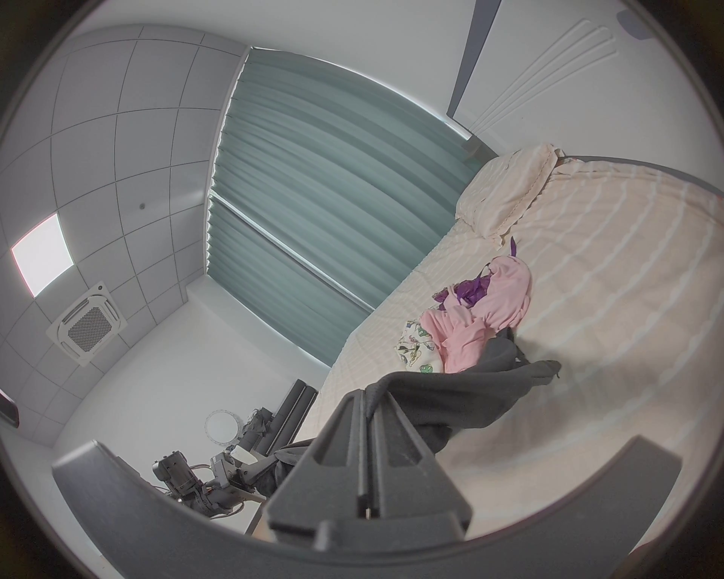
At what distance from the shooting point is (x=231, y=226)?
2190mm

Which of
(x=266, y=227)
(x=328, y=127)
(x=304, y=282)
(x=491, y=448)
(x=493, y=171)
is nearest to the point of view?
(x=491, y=448)

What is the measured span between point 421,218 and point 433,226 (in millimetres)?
124

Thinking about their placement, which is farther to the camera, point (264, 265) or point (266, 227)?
point (264, 265)

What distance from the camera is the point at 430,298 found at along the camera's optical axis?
0.828m

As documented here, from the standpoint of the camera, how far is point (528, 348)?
286mm

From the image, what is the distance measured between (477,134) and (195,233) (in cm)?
332.4

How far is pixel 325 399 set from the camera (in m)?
1.246

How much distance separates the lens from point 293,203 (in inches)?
70.30

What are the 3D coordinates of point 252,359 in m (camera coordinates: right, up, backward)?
(-1.759, -1.128, -2.827)

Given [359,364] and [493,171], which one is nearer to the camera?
[493,171]

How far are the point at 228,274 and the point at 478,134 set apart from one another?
3413mm

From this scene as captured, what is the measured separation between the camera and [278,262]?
7.412 feet

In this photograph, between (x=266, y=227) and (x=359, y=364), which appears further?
(x=266, y=227)

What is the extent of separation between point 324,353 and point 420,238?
7.372ft

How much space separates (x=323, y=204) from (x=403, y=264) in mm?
933

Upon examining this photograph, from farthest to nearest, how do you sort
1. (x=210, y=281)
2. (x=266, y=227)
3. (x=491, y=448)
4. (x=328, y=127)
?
1. (x=210, y=281)
2. (x=266, y=227)
3. (x=328, y=127)
4. (x=491, y=448)

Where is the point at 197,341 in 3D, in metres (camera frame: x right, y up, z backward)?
(-2.631, -0.826, -2.515)

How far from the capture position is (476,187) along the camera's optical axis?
2.820ft

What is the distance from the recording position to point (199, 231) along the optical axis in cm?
227.3

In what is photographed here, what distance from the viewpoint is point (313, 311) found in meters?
2.541

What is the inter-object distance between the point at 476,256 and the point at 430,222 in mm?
992

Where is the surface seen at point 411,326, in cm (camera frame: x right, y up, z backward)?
(15.0, -10.8, -56.7)
